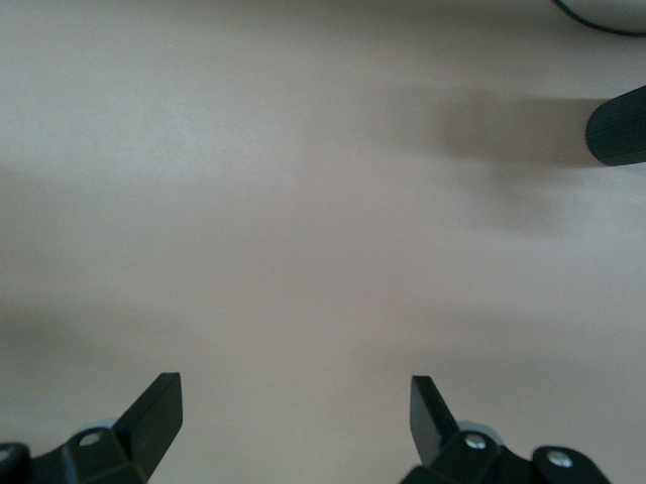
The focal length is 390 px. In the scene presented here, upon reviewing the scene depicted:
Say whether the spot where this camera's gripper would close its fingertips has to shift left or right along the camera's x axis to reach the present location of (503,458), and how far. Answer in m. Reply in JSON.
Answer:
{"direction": "right", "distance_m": 0.058}

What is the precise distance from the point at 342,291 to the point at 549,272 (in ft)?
1.02

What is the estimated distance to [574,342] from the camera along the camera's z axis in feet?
1.93

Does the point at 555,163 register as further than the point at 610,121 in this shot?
Yes

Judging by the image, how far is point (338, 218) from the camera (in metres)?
0.58

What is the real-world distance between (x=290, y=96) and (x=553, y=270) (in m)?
0.47

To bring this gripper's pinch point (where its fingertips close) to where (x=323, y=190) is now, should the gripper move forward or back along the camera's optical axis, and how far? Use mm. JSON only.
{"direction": "forward", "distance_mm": 415}

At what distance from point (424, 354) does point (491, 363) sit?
103mm

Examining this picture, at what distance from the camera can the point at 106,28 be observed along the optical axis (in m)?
0.57

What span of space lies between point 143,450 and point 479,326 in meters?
0.56

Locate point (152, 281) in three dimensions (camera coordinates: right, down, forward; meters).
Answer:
(-0.267, 0.059, 0.602)

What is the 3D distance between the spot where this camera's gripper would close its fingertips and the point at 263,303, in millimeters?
444

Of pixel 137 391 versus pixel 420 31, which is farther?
pixel 137 391

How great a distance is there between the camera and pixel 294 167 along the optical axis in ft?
1.89

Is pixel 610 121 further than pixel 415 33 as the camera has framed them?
No

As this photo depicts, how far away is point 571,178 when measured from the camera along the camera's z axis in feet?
1.85

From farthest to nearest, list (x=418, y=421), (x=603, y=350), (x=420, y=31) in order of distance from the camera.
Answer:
(x=603, y=350) > (x=420, y=31) > (x=418, y=421)

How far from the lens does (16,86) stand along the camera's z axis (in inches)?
22.82

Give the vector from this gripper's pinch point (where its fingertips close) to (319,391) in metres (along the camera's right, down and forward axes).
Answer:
(0.001, 0.172, 0.446)

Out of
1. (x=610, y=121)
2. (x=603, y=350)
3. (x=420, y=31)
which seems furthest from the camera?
(x=603, y=350)

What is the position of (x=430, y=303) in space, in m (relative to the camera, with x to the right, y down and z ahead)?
(0.158, 0.090, 0.589)

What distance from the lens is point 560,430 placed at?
60.1 centimetres

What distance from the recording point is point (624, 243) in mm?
570

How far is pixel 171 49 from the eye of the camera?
1.859 ft

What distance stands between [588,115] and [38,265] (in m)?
0.86

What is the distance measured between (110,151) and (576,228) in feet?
2.31

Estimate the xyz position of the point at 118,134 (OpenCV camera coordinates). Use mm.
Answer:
(-310, -164, 581)
